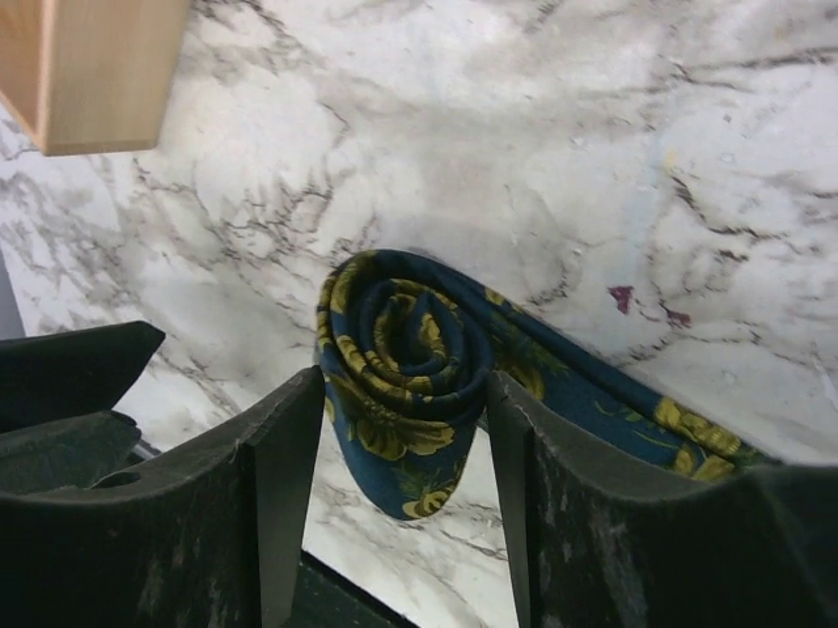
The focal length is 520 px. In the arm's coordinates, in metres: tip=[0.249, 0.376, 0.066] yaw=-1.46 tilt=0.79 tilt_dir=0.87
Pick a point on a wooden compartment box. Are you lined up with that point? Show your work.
Wooden compartment box: pixel (85, 64)
Where the gripper would land, going straight down: (403, 384)
Gap right in the image: about -0.163 m
Gap up in the image: about 0.100 m
Image right, in the arm's axes = (cos(yaw), sin(yaw)) = (cos(-1.46), sin(-1.46)) = (0.111, -0.994)
Image up, in the arm's axes = (-sin(yaw), cos(yaw)) = (0.994, 0.111)
Move = gap right * image right + gap up * image up = -0.163 * (0.111, -0.994) + 0.100 * (0.994, 0.111) = (0.081, 0.173) m
Target = tip + move = (0.249, 0.376) + (0.081, 0.173) = (0.330, 0.549) m
Length of the move = sqrt(0.081^2 + 0.173^2) = 0.191 m
Lined up (within 0.02 m)? 0.191 >= 0.02, so no
